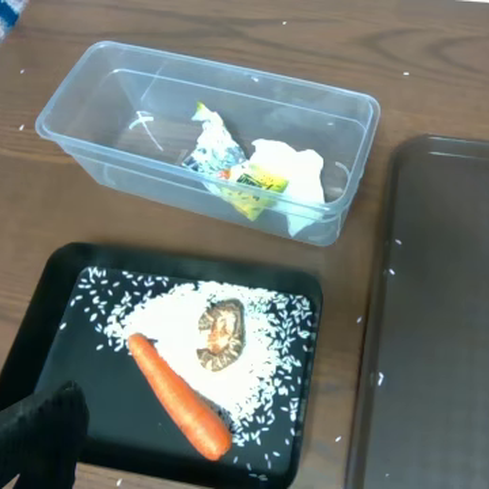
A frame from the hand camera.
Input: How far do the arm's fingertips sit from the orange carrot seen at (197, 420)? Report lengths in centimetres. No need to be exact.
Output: Roughly 30 cm.
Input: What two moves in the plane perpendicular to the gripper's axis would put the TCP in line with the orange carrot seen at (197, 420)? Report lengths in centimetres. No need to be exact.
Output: Left by 8 cm; down by 22 cm.
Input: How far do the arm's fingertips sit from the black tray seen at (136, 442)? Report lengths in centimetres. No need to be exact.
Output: Roughly 35 cm.
